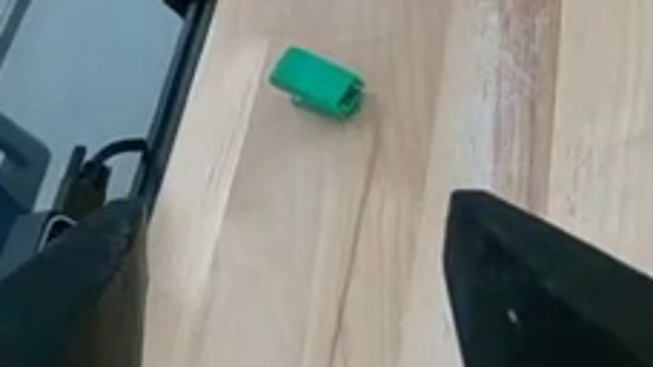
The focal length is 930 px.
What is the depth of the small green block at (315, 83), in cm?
38.7
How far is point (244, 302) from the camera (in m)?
0.364
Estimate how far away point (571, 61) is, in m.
0.333
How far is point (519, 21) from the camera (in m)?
0.358
